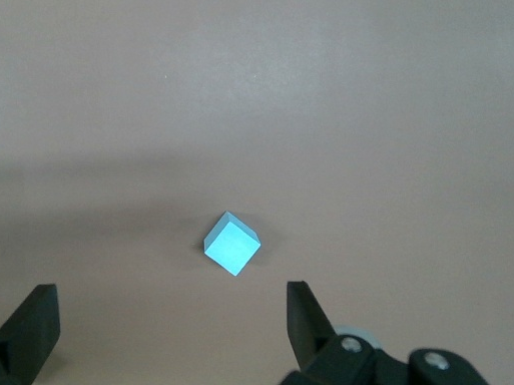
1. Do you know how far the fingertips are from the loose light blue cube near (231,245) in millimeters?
409
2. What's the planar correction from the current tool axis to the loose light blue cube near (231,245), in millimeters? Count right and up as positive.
[61, -129]
